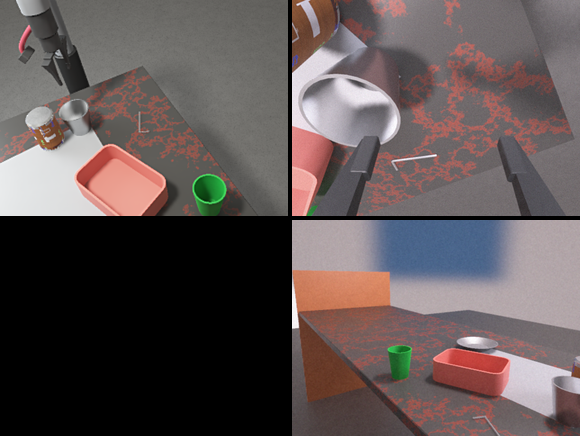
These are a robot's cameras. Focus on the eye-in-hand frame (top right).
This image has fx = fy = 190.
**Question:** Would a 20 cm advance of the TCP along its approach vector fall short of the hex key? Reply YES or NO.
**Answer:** NO

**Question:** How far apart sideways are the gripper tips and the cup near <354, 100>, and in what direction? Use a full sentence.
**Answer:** The side offset from the fingertips to the cup near <354, 100> works out to 9.6 cm to the left.

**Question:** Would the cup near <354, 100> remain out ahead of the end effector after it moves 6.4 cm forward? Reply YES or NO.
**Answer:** YES

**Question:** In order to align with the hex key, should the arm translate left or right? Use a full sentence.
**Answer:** For alignment with the hex key, the direction of travel is left.

